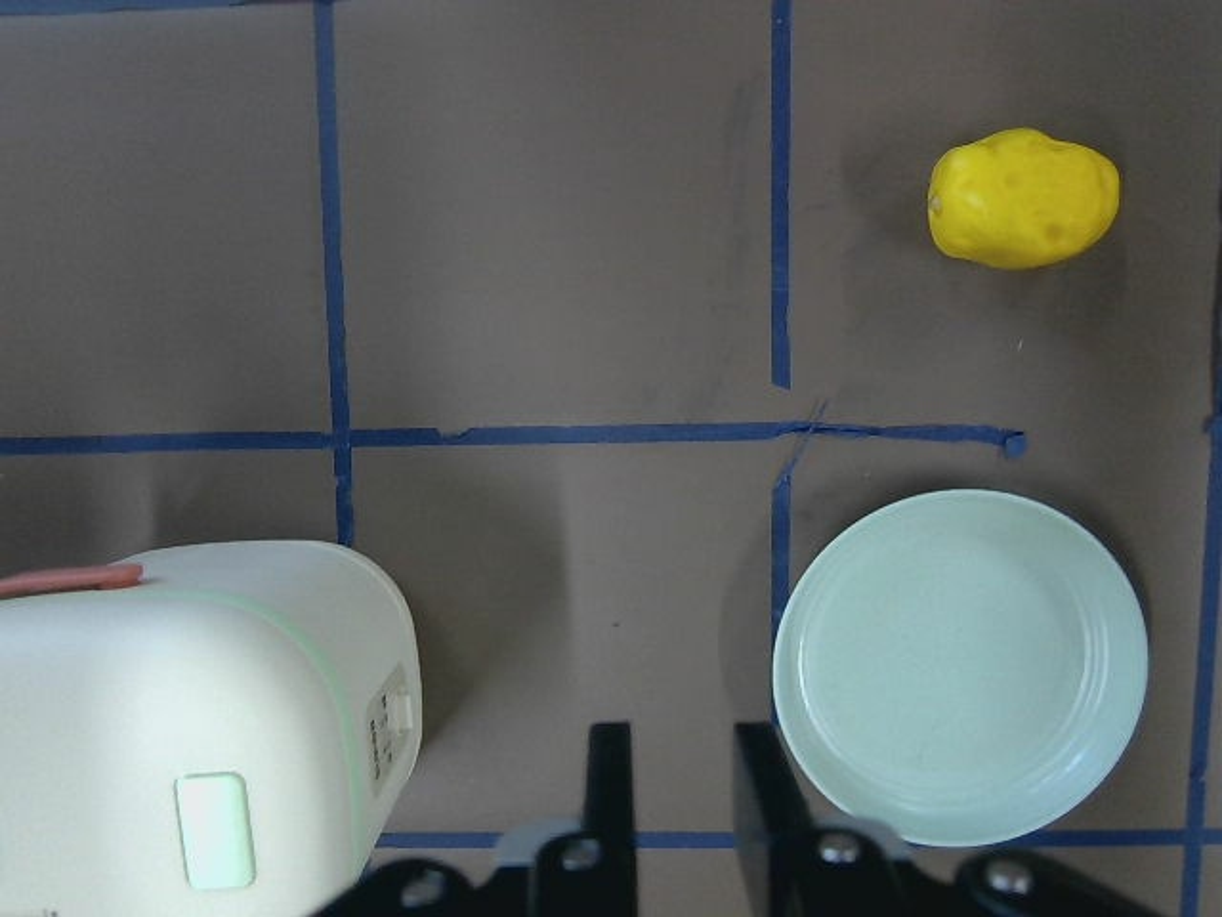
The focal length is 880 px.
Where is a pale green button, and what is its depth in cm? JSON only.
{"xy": [214, 812], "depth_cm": 32.0}
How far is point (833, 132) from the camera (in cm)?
46.4
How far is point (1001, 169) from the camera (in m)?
0.413
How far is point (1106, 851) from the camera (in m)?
0.503
